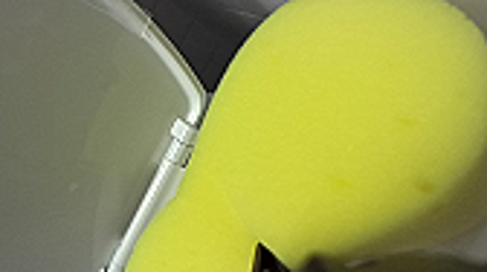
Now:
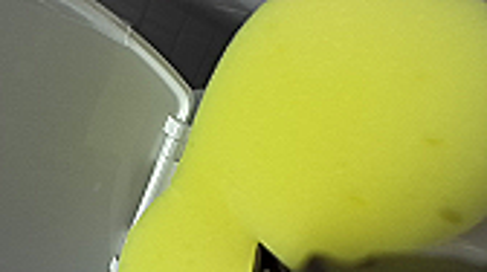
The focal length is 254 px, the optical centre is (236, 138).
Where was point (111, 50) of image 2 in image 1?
[126, 42]
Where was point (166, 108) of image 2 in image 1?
[176, 111]
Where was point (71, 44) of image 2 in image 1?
[83, 30]
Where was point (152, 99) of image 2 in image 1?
[162, 99]
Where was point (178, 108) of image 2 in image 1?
[188, 110]
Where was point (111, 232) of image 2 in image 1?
[100, 242]
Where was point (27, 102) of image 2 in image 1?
[26, 89]
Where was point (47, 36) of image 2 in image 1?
[59, 18]
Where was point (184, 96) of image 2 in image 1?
[196, 99]
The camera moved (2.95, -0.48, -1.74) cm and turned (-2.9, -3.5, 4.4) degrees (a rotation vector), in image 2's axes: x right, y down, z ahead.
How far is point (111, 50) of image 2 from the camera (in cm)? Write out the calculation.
In image 1: (126, 42)
Lens distortion: small
Corrected for the turn = (126, 42) rotated by (2.9, 3.5, -4.4) degrees = (135, 38)
Shift in x = 135 − 111 = 24 px
Pixels from centre = 135 − 236 = -101 px
Depth = (focal length × move right − pixels from centre × move ahead) ÷ shift = (254 × 2.95 − (-101) × (-1.74)) ÷ 24 = (749.3 − 175.74) ÷ 24 = 573.56 ÷ 24 = 23.9 cm
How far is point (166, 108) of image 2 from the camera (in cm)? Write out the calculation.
In image 1: (176, 111)
Lens distortion: small
Corrected for the turn = (176, 111) rotated by (2.9, 3.5, -4.4) degrees = (189, 102)
Shift in x = 189 − 166 = 23 px
Pixels from centre = 189 − 236 = -47 px
Depth = (focal length × move right − pixels from centre × move ahead) ÷ shift = (254 × 2.95 − (-47) × (-1.74)) ÷ 23 = (749.3 − 81.78) ÷ 23 = 667.52 ÷ 23 = 29.0 cm
